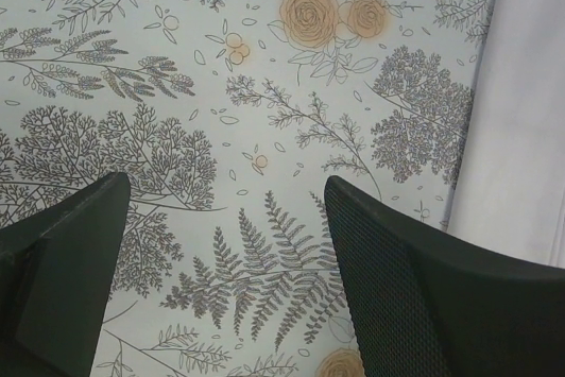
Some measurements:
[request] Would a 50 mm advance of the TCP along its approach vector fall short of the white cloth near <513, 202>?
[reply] yes
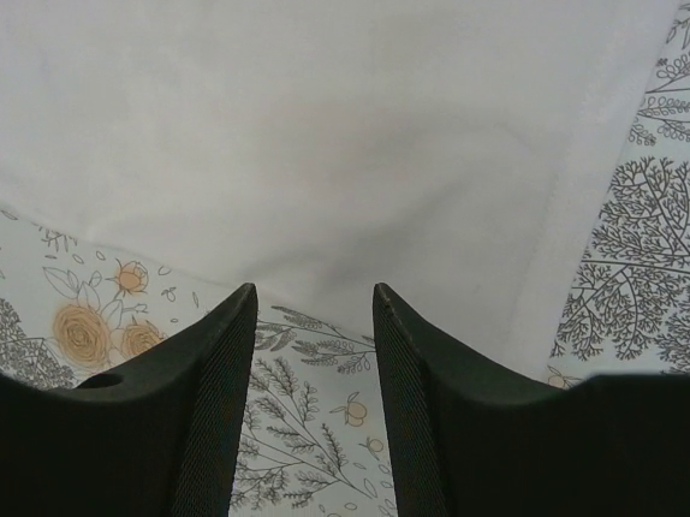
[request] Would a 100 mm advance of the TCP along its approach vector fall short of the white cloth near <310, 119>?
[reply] no
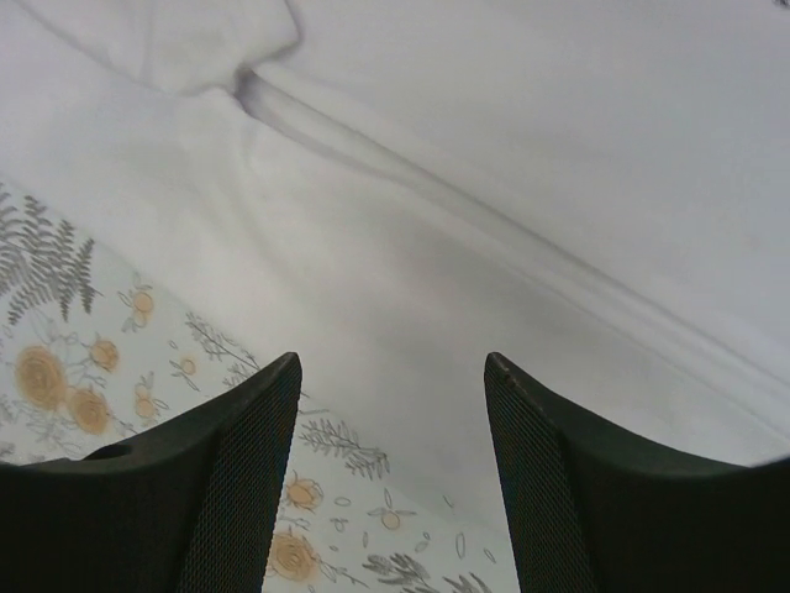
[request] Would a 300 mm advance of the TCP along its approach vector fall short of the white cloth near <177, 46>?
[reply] no
